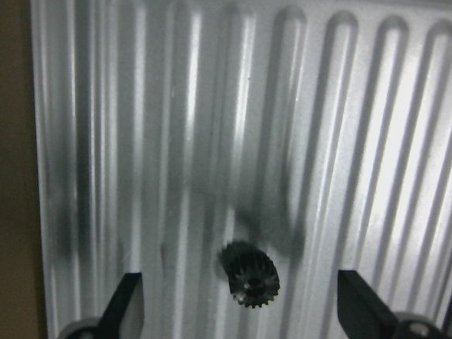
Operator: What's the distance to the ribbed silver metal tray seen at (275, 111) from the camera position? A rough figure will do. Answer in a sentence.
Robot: It's roughly 0.15 metres from the lens.
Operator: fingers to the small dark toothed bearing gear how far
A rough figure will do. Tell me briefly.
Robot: About 0.01 metres from the small dark toothed bearing gear.
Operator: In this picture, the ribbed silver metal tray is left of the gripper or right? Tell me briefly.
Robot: Confirmed: right.
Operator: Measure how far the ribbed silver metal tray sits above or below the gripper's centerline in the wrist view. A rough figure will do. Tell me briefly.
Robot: 0.08 metres up relative to the gripper axis.
